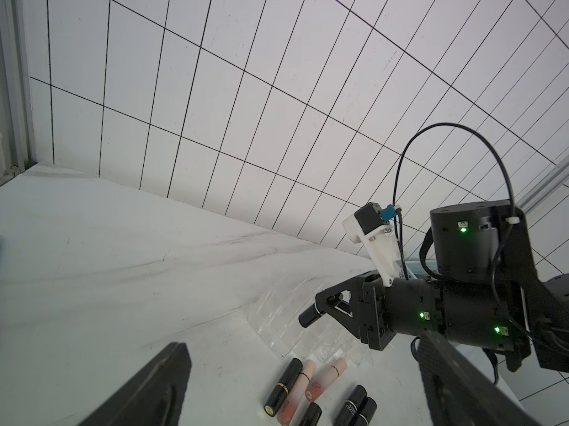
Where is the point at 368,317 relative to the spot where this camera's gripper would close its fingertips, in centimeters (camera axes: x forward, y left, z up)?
(14.7, -8.4, -4.9)

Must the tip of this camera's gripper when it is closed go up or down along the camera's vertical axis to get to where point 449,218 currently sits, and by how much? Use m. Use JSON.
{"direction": "up", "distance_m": 0.047}

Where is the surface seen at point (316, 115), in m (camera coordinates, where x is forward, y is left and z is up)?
(0.505, -0.068, 0.193)

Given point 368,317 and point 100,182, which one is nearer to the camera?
point 368,317

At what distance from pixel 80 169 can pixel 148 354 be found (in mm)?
404

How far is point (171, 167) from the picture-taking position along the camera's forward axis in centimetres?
52.5

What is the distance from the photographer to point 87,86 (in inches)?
17.00

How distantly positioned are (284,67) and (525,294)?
0.455m

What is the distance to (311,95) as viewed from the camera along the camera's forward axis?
482 millimetres

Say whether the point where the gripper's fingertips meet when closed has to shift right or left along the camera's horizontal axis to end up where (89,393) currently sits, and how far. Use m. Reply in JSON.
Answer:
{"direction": "left", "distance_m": 0.210}

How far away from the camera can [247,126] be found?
1.641 feet

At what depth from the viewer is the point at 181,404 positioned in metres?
0.088

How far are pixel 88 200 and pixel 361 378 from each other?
0.569m

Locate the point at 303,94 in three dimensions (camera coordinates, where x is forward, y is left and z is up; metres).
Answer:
(0.481, -0.039, 0.222)

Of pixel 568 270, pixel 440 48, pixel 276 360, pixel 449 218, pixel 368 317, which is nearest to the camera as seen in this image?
pixel 449 218

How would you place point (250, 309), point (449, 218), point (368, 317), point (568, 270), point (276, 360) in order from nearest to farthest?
point (449, 218), point (368, 317), point (276, 360), point (250, 309), point (568, 270)

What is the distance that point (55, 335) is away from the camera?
0.922 ft

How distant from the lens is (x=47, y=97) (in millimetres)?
434

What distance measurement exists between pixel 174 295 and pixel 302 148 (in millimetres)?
372

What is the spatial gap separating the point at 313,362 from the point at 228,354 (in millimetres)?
140

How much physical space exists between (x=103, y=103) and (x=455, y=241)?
58.1 cm

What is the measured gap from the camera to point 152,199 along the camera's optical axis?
508mm

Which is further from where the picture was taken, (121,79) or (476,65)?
(476,65)

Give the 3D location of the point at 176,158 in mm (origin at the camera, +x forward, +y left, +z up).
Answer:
(517, 229, 110)

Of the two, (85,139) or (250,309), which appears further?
(85,139)

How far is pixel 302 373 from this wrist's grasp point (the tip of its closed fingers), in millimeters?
325

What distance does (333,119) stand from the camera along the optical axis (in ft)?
1.682
